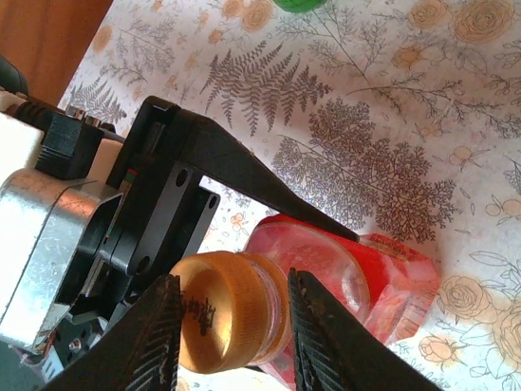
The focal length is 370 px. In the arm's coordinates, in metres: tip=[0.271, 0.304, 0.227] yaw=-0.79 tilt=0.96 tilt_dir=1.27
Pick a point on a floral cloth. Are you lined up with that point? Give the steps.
Floral cloth: at (383, 99)
Spot straight below the gripper: (235, 290)
Gap right in the image ≈ 0.011 m
Gap up in the image ≈ 0.151 m
Image right, in the arm's axes = (cos(yaw), sin(yaw)) = (cos(-0.79), sin(-0.79)) = (0.704, -0.710)
Image up, in the arm's axes = (-sin(yaw), cos(yaw)) = (0.710, 0.704)
Move = gap right × image right + gap up × image up = 0.011 × (0.704, -0.710) + 0.151 × (0.710, 0.704) = (0.115, 0.098) m
Goal = tip + move = (0.271, 0.304) + (0.115, 0.098) = (0.386, 0.402) m
Distance to move = √(0.115² + 0.098²) = 0.151 m
Lined up (within 0.02 m)? 0.151 ≥ 0.02, so no
